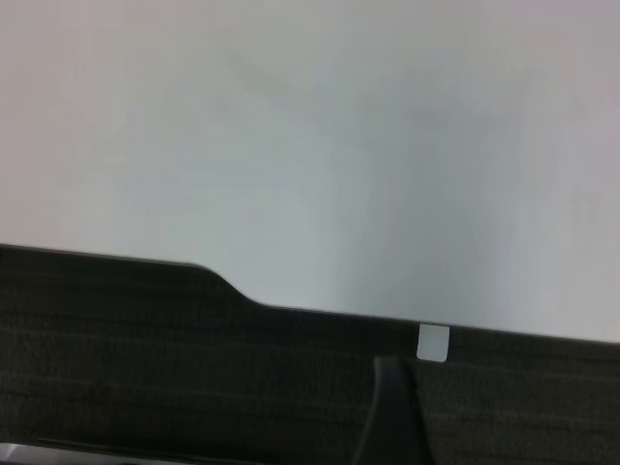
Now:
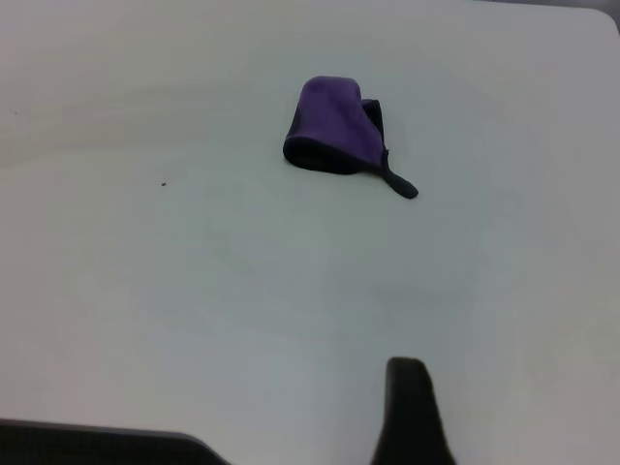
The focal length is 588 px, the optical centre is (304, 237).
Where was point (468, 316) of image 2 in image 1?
[510, 145]
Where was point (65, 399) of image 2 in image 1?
[68, 227]
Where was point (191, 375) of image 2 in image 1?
[200, 205]
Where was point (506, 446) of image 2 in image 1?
[532, 286]
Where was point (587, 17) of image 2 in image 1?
out of view
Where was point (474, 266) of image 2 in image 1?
[524, 85]
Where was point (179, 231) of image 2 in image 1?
[179, 34]
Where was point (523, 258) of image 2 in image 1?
[583, 75]
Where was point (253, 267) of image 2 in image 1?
[266, 83]
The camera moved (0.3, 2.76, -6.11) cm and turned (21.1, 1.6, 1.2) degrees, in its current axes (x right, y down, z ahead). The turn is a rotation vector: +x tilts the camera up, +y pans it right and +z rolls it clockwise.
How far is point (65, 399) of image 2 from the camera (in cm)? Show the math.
In image 1: (68, 227)
Lens distortion: small
With the camera's turn undone = (68, 227) rotated by (-21.1, -1.6, -1.2) degrees = (34, 460)
Shift in y = 460 - 399 = 61 px
Pixels from centre = 460 - 237 = 223 px
Depth = (focal length * move down - pixels from centre * move ahead) / shift = (588 * 2.76 - 223 * (-6.11)) / 61 = (1622.88 - (-1362.53)) / 61 = 2985.41 / 61 = 48.9 cm
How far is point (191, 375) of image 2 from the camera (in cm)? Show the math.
In image 1: (200, 205)
Lens distortion: small
With the camera's turn undone = (200, 205) rotated by (-21.1, -1.6, -1.2) degrees = (179, 431)
Shift in y = 431 - 375 = 56 px
Pixels from centre = 431 - 237 = 194 px
Depth = (focal length * move down - pixels from centre * move ahead) / shift = (588 * 2.76 - 194 * (-6.11)) / 56 = (1622.88 - (-1185.34)) / 56 = 2808.22 / 56 = 50.1 cm
